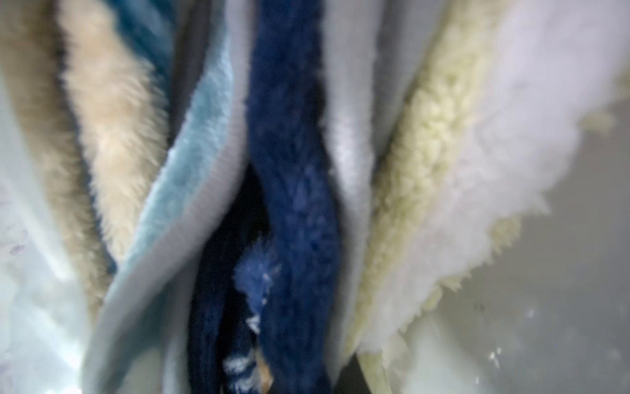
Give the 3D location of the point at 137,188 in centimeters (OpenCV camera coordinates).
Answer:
(-4.9, -0.2, 6.0)

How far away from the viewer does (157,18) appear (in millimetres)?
56

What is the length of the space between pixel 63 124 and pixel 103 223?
1.00 inches

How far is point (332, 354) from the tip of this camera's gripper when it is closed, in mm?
34

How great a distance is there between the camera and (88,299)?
66 millimetres

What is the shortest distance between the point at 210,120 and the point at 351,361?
2.96 inches

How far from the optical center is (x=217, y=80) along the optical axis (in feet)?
0.181

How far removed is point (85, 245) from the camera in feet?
0.209

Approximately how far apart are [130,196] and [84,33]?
0.038 m

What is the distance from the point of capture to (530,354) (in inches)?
2.92

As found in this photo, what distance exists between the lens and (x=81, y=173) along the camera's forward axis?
0.198ft

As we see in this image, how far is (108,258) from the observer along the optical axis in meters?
0.066

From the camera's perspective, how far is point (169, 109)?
6.1 centimetres

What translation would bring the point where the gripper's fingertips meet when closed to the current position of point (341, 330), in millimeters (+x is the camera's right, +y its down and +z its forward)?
(7, -14, -31)

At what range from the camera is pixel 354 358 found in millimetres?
67

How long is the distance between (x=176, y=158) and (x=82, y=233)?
3.7cm

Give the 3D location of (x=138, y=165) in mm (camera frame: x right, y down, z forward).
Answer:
(-48, -8, 60)

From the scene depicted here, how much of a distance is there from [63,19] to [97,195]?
0.130ft

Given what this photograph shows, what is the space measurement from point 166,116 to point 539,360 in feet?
0.444

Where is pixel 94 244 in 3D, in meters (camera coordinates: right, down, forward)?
(-0.065, 0.013, 0.065)
